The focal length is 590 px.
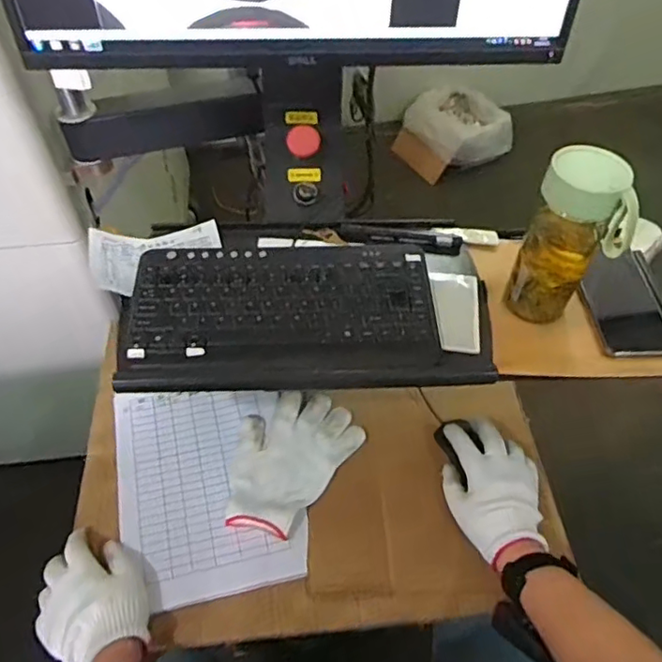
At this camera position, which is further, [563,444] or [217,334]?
[563,444]

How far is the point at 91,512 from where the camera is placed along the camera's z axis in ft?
2.235

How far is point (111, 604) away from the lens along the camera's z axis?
0.578 metres

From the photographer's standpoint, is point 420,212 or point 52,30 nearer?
point 52,30

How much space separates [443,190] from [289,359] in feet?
5.403

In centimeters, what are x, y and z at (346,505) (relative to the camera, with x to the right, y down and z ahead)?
(1.8, 20.5, 69.1)

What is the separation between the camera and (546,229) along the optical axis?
23.38 inches

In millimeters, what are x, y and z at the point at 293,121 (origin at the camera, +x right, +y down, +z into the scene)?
(-47, -268, 752)

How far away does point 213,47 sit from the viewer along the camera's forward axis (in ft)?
1.964

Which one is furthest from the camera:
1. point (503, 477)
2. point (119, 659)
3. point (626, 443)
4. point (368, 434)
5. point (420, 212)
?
point (420, 212)

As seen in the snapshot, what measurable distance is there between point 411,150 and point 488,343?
1602 millimetres

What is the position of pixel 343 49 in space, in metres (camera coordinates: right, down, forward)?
(0.013, -0.290, 0.605)

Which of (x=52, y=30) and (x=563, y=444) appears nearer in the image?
(x=52, y=30)

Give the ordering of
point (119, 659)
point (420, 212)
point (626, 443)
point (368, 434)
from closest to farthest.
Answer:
point (119, 659)
point (368, 434)
point (626, 443)
point (420, 212)

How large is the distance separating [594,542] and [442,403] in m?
1.142

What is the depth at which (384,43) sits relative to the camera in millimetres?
604

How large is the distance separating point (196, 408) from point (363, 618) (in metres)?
0.326

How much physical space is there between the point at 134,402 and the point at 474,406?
0.442 metres

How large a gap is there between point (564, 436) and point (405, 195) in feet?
3.165

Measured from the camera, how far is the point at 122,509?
0.683 meters

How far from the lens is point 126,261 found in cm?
67.3

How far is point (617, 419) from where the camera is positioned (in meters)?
1.619

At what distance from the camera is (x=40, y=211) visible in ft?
2.665
